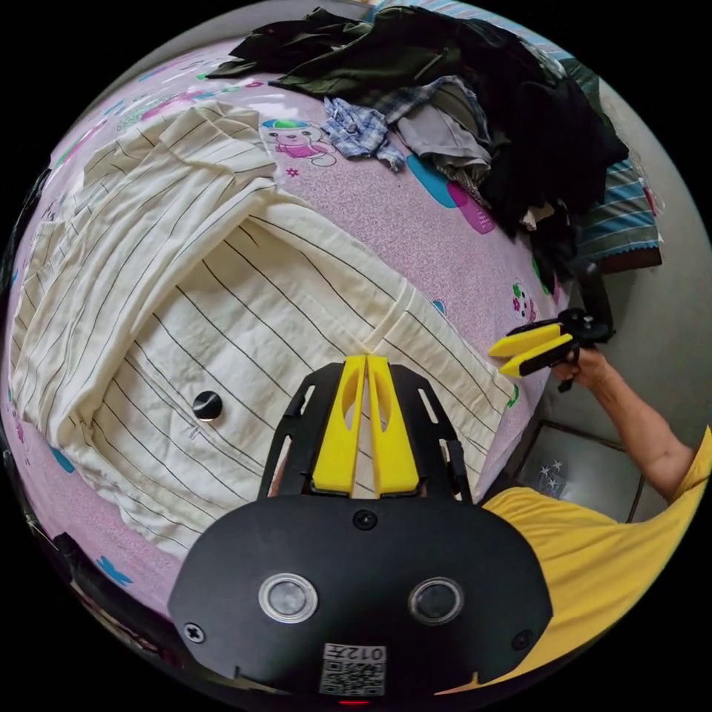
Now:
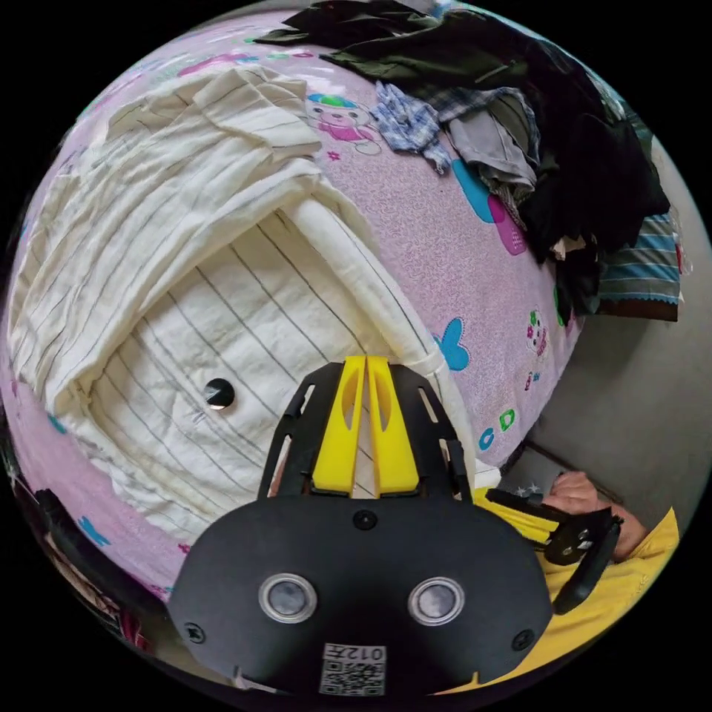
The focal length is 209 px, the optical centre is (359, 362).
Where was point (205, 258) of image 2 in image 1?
[184, 277]
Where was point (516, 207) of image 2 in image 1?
[477, 188]
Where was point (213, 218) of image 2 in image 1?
[190, 240]
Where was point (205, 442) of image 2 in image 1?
[203, 457]
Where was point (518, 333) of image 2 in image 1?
[503, 307]
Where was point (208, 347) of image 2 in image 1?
[193, 362]
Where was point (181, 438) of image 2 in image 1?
[181, 457]
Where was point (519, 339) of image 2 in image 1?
[506, 313]
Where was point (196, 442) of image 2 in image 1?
[195, 458]
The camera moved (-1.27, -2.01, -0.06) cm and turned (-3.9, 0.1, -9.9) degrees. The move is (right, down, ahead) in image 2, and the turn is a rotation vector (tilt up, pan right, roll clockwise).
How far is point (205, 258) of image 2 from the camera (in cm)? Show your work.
Match in image 1: (184, 277)
Lens distortion: too large to triangulate
Depth: about 11.5 cm
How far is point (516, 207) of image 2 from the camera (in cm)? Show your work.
Match in image 1: (477, 188)
Lens distortion: too large to triangulate
Depth: about 25.9 cm
